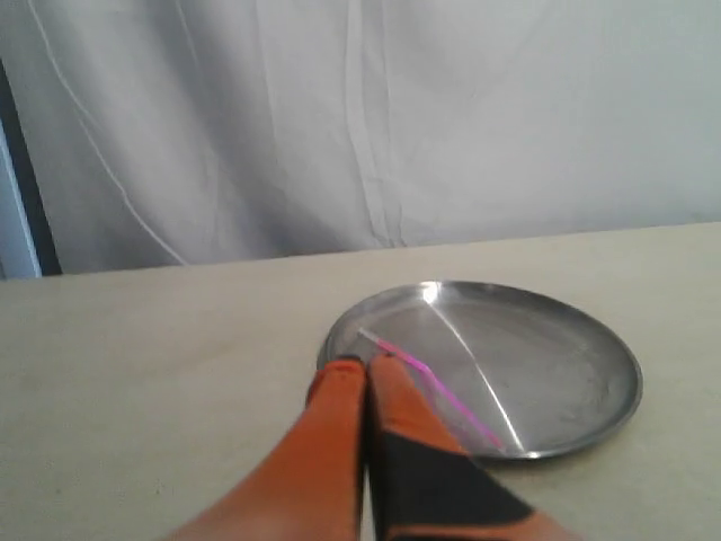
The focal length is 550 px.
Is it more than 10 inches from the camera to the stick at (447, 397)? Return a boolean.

True

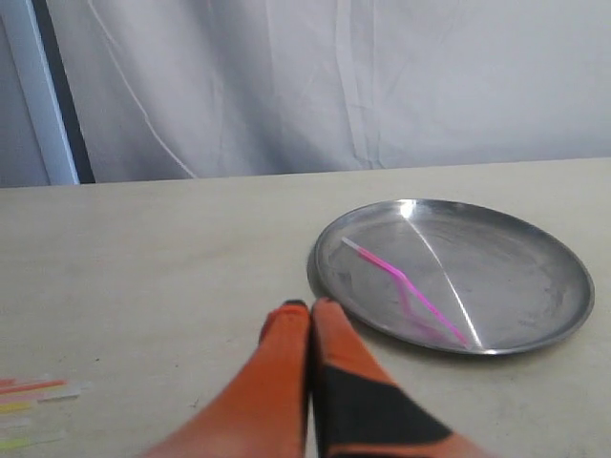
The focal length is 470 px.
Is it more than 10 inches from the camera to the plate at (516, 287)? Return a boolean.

True

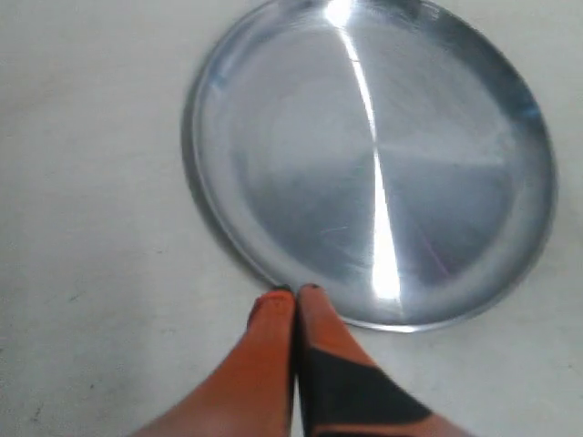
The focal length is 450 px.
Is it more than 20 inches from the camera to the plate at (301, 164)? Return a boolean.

False

